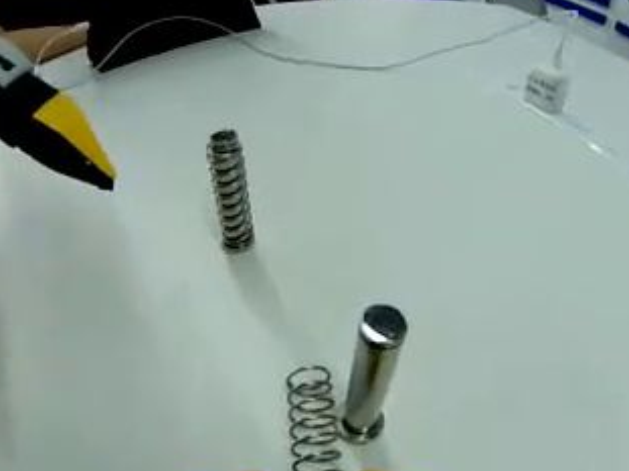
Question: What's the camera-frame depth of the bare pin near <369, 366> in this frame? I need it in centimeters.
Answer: The camera is 9.9 centimeters from the bare pin near <369, 366>.

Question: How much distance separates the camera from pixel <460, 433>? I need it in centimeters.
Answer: The depth is 12.9 centimeters.

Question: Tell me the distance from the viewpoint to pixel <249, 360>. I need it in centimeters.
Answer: Looks like 15.2 centimeters.

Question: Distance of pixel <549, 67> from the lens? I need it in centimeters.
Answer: I'd estimate 33.0 centimeters.

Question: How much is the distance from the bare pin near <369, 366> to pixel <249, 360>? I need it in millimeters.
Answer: They're about 67 millimeters apart.

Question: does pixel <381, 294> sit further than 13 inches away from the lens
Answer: nope

